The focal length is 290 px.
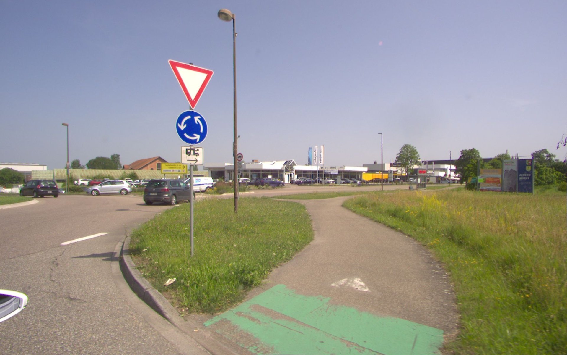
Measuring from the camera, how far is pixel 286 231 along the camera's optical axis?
8340mm

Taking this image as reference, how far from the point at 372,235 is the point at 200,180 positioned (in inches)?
1173

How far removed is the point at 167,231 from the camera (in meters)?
7.57

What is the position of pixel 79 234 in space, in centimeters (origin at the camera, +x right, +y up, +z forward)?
(-554, -134, 788)

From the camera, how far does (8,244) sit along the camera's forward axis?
6475 millimetres

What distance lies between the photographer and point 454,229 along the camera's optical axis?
7513 mm

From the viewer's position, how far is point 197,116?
17.0 feet

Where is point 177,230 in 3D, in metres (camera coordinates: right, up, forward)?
(-2.69, -1.16, 7.32)

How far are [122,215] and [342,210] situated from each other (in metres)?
10.2

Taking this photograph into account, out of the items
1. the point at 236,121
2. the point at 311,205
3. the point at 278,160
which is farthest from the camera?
the point at 278,160

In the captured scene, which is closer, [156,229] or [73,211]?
[156,229]

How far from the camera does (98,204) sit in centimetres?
1654

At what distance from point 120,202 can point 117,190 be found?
47.2ft

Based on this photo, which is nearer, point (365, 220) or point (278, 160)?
point (365, 220)

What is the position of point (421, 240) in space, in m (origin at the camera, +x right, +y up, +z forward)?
(3.53, -1.40, 7.40)

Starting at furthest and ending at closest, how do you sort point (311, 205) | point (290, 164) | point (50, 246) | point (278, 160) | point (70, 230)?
point (278, 160) > point (290, 164) > point (311, 205) > point (70, 230) > point (50, 246)

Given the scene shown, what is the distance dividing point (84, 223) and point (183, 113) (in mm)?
7124

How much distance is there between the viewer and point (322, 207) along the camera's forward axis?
17033 mm

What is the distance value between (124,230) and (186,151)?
15.9 feet

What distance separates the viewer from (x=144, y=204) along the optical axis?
17078mm

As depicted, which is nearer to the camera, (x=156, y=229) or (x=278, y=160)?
(x=156, y=229)

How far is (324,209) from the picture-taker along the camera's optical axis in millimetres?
15587

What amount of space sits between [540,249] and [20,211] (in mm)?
16394
